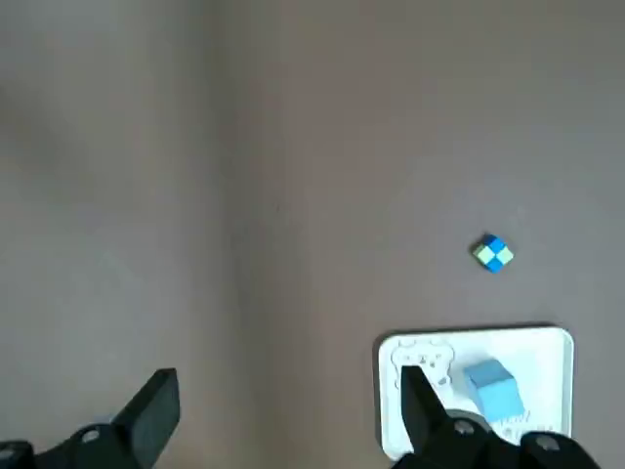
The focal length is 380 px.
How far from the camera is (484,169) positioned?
1.857 ft

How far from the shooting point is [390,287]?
1.962 ft

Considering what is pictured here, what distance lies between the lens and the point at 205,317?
0.614 m

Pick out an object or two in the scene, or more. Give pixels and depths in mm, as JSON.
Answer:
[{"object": "blue block", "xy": [490, 387], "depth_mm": 547}]

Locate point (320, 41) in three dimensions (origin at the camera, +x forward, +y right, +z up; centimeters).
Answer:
(54.7, 1.0, 28.3)

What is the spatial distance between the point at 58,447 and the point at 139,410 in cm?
2.0

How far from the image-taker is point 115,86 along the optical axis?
0.565m

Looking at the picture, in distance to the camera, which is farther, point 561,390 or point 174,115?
point 561,390

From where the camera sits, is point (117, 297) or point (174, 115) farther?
point (117, 297)

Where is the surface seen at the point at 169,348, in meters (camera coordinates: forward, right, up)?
(0.623, -0.239, -0.186)

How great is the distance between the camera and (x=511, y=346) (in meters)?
0.604

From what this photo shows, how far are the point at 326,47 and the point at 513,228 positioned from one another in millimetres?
390

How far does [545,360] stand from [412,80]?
19.21 inches

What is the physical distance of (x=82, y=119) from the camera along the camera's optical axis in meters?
0.574

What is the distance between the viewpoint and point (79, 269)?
23.94 inches

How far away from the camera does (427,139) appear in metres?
0.562

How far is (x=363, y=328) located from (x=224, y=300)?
229 mm
